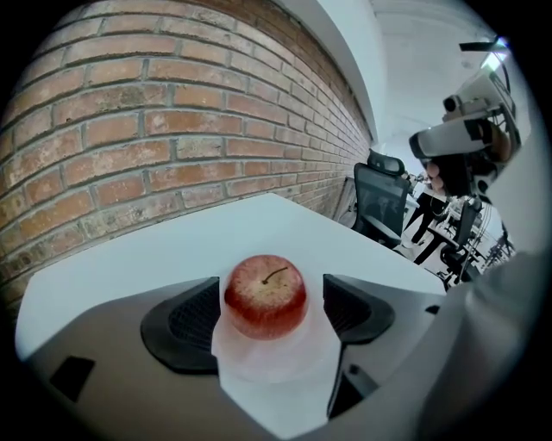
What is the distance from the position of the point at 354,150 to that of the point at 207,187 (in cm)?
151.3

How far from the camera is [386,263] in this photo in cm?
22.3

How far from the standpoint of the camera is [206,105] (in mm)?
211

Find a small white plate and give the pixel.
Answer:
[276, 368]

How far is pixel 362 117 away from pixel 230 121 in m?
1.535

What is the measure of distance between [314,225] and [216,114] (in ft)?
1.179

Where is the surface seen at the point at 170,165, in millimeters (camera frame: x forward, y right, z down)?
(218, -220, -110)

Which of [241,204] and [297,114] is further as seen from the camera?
[297,114]

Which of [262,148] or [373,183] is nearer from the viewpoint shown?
[262,148]

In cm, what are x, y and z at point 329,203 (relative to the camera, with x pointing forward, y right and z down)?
(113.4, 49.2, -13.1)

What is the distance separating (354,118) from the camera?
0.852m

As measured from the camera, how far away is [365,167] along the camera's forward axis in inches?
29.80

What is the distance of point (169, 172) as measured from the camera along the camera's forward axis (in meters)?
0.222

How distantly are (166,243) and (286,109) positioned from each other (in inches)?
20.27

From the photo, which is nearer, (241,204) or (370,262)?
(370,262)

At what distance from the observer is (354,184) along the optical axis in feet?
4.183

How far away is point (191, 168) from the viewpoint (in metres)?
0.254

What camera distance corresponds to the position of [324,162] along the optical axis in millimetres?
738
